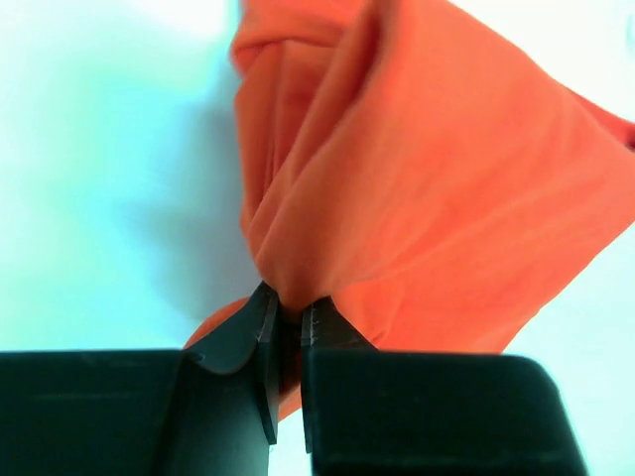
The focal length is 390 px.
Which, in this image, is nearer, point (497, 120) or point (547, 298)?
point (497, 120)

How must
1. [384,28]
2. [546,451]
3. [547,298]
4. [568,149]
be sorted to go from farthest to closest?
1. [547,298]
2. [568,149]
3. [384,28]
4. [546,451]

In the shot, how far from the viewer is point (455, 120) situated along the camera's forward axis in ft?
0.518

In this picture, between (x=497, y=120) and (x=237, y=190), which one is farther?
(x=237, y=190)

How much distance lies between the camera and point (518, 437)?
0.030 meters

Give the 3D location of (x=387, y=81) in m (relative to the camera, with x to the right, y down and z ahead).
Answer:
(0.027, -0.055, 0.134)

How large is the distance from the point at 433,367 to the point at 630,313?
335mm

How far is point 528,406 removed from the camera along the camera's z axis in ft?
0.102

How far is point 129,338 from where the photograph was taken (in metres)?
0.233

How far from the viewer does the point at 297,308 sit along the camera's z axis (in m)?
0.114

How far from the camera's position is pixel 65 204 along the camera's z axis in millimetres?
191

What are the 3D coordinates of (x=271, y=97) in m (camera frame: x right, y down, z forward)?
(-0.016, -0.060, 0.162)

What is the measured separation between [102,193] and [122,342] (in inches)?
3.75

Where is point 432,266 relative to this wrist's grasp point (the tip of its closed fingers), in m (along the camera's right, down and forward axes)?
(0.066, -0.005, 0.044)

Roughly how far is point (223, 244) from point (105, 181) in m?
0.066

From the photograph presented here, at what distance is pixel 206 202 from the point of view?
0.201 meters

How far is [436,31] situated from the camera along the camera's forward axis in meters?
0.148

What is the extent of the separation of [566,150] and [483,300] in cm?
9.0

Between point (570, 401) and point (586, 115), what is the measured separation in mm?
245

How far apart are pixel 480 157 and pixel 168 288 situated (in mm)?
175

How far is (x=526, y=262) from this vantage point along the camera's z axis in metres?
0.222

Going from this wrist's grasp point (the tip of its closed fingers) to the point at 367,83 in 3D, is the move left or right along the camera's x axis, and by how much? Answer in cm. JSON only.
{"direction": "right", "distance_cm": 2.6}

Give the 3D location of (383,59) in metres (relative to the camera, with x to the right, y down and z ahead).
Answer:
(0.026, -0.064, 0.135)

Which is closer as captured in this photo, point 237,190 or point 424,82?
point 424,82

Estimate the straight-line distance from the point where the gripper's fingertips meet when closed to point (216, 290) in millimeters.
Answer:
91

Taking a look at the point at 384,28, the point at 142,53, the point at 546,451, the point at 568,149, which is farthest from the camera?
the point at 568,149

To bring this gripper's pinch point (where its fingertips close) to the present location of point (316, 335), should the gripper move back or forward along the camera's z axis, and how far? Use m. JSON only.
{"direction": "back", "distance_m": 0.061}
